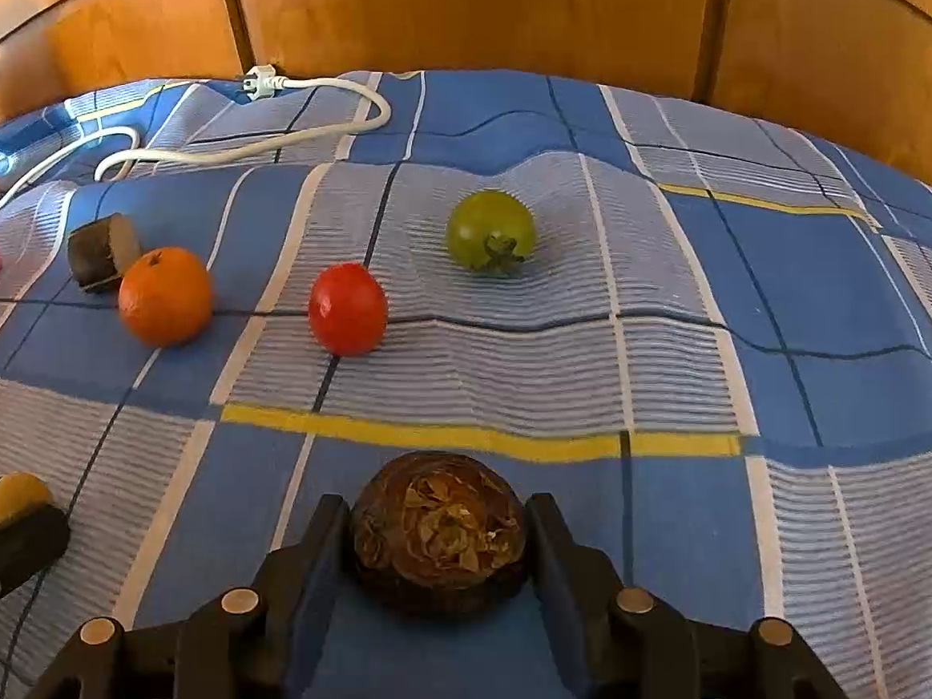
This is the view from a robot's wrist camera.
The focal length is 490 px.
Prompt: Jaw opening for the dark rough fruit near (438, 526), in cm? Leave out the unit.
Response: 3.8

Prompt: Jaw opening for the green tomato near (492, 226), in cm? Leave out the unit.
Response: 3.2

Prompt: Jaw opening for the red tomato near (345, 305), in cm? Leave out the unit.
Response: 2.5

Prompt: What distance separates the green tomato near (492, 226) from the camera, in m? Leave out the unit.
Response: 0.166

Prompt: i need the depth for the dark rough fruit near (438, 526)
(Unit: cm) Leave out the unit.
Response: 9.9

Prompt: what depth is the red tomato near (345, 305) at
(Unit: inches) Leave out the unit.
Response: 5.8

